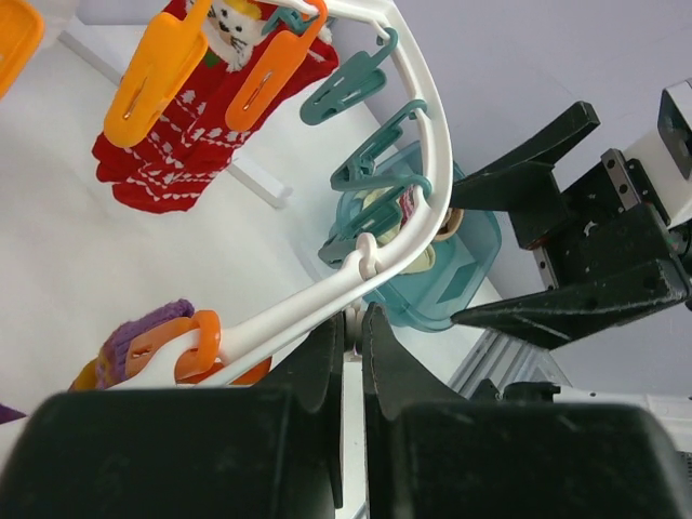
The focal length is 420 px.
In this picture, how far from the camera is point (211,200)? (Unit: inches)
Approximately 21.9 inches.
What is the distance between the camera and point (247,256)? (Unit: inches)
Approximately 21.7 inches.
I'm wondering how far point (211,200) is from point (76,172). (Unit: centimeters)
Approximately 15.3 centimeters.
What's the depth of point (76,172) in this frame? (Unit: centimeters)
Approximately 46.7 centimeters.
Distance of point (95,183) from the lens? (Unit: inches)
Approximately 18.7 inches.
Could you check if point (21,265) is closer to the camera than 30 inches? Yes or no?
Yes.
